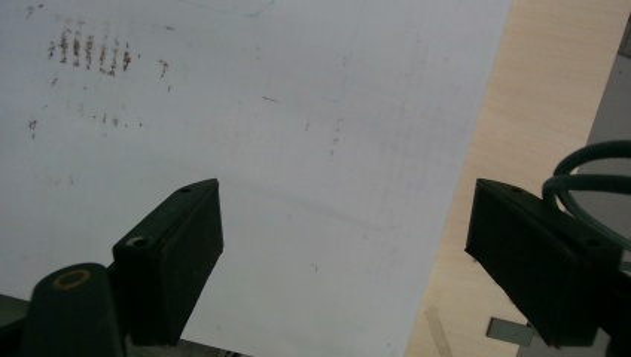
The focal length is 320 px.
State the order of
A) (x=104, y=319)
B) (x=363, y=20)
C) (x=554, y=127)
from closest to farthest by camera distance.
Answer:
(x=104, y=319) < (x=363, y=20) < (x=554, y=127)

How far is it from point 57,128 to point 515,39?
42.1cm

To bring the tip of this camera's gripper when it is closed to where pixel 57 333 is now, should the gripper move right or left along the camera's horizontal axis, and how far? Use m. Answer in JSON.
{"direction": "left", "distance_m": 0.050}

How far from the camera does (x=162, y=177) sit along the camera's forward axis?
29.0cm

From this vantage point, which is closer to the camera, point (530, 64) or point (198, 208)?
point (198, 208)

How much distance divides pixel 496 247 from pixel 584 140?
0.296m

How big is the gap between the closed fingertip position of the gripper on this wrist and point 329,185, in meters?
0.177

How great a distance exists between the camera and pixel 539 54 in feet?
0.957

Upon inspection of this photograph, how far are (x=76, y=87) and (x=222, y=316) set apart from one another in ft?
0.803

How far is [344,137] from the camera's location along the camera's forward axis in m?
0.285

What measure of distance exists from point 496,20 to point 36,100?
0.409m

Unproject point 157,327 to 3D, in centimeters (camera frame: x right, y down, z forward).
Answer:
(-3.4, 3.2, 7.0)

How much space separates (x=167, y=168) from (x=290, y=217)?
0.392 feet

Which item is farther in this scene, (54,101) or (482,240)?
(54,101)

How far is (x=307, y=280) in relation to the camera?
0.975 feet

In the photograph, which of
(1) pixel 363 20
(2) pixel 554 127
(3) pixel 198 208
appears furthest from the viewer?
(2) pixel 554 127

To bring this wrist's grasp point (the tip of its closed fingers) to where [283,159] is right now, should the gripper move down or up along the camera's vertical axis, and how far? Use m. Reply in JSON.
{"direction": "up", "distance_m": 0.026}

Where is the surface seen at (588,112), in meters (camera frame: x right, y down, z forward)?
(0.253, -0.062, 0.296)

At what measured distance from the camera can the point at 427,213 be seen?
0.290 metres

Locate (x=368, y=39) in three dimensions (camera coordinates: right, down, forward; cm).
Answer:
(4.7, -12.1, 27.8)

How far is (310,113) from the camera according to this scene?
0.284 m

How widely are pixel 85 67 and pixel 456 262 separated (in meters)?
0.383

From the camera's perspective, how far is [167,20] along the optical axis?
278 mm

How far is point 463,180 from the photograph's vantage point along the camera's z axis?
0.302 m

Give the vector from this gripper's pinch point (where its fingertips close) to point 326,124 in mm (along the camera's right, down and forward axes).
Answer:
(2, -57, 172)

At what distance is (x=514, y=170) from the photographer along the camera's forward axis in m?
0.301
